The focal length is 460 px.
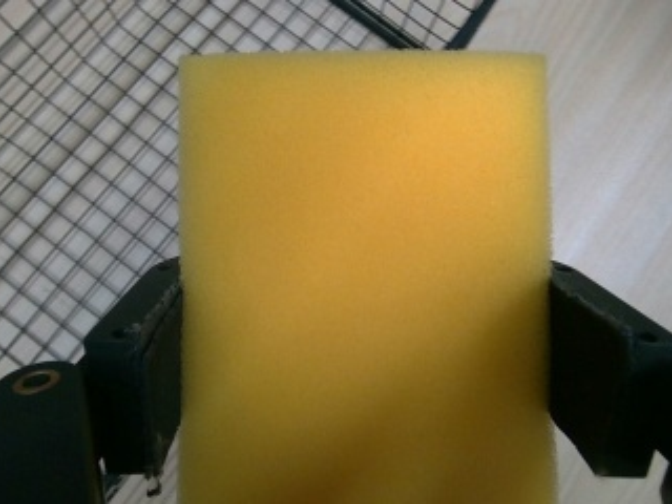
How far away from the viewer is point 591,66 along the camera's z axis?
0.815ft

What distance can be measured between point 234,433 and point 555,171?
0.721ft

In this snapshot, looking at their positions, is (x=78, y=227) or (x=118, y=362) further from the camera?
(x=78, y=227)

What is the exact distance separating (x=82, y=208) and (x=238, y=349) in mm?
176

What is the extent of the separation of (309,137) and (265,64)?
0.014 meters

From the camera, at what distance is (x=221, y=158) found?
0.076m

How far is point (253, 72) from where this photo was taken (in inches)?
2.94

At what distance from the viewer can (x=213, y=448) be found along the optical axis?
0.258 ft

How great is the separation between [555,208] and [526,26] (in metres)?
0.101

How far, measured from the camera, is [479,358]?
0.079 metres

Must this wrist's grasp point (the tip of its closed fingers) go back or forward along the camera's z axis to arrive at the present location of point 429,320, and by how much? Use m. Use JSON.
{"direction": "back", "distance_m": 0.036}

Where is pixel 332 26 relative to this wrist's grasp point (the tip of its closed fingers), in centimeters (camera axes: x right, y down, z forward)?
(-0.7, -12.5, 12.3)

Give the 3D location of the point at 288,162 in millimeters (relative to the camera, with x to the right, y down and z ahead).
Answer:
(-8, -15, 75)

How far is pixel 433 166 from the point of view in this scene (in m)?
0.077

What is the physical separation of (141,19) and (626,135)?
26.0cm

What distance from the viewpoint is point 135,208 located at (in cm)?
21.6

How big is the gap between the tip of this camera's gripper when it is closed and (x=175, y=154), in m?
0.147

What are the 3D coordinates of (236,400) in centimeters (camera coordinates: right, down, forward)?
(-1.7, 2.5, 7.8)

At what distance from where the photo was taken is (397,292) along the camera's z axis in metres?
0.078

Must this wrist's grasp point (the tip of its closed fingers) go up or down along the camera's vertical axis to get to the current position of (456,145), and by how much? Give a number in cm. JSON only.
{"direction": "up", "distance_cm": 2.5}

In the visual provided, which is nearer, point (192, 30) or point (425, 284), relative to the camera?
point (425, 284)

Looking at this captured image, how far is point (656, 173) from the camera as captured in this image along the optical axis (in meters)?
0.244

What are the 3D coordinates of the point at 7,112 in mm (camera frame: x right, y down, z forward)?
(-159, -68, 212)

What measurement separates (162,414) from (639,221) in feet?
0.827

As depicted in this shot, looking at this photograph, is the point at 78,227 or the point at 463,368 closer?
the point at 463,368
